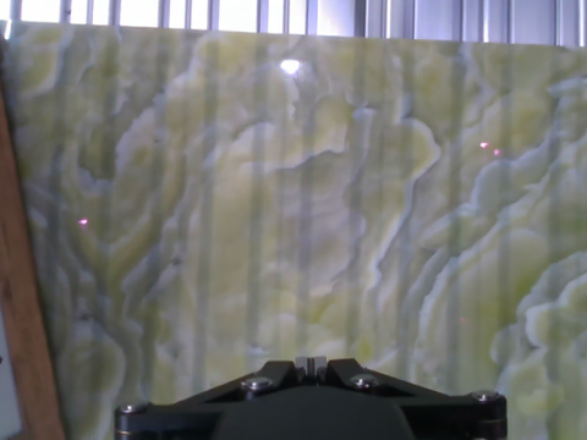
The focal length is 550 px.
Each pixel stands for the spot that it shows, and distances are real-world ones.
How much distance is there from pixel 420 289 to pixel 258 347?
0.136 meters

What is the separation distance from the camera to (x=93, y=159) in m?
0.450

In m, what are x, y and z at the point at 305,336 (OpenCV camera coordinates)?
(0.009, 0.092, 0.438)

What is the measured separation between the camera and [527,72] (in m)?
0.441

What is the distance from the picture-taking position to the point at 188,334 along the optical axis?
44.1cm

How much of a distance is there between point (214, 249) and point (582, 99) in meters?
0.321

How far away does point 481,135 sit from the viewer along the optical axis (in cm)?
44.0

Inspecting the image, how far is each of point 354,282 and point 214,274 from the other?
0.364 ft

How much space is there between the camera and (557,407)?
42.7 centimetres

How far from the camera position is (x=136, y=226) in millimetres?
446

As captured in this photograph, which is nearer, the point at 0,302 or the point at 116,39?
the point at 0,302

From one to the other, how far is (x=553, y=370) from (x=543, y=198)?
136mm

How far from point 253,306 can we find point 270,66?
0.635 feet

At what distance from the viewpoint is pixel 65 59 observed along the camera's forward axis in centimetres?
45.5

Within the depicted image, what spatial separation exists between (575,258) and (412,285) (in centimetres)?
13.2

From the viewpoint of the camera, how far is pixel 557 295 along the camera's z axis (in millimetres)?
432

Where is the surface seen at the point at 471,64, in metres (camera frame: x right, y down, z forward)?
(0.145, -0.127, 0.443)

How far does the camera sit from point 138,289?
1.456ft

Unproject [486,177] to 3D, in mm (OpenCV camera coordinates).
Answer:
(155, -34, 438)

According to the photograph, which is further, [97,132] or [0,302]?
[97,132]
